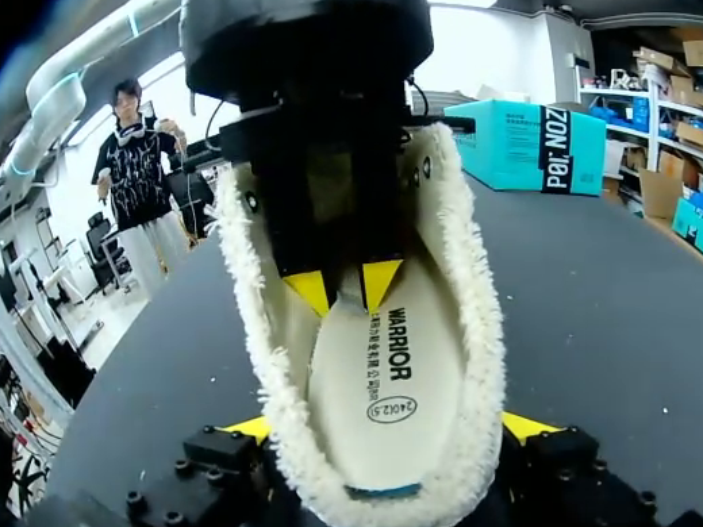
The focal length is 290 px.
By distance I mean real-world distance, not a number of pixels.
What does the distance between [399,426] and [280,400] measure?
3.5 cm

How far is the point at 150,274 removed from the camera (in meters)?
1.599

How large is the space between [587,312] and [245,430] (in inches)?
7.63

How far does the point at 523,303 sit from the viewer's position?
153 mm

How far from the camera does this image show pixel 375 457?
6.4 cm

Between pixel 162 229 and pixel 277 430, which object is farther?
pixel 162 229

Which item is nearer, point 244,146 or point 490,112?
point 244,146

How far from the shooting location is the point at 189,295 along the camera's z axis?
256 mm

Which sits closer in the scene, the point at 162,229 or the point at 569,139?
the point at 569,139

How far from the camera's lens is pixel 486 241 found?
23.8cm

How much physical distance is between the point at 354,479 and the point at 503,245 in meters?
0.227

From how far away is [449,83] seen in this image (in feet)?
8.227

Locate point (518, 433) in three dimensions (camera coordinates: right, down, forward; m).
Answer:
(0.051, 0.052, 0.065)

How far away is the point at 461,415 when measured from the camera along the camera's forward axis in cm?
6.0

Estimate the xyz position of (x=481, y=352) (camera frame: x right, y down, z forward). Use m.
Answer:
(0.035, 0.023, 0.068)

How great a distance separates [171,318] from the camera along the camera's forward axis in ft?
0.732

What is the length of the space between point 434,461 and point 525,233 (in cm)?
25.5

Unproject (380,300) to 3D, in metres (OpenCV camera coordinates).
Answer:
(0.015, 0.019, 0.142)

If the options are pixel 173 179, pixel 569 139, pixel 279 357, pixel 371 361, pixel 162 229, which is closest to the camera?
pixel 279 357

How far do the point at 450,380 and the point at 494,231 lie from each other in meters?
0.216

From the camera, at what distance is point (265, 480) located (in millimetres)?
65

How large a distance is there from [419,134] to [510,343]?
0.113m

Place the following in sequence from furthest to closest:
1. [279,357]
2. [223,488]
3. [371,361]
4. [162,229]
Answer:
[162,229] > [371,361] > [279,357] > [223,488]
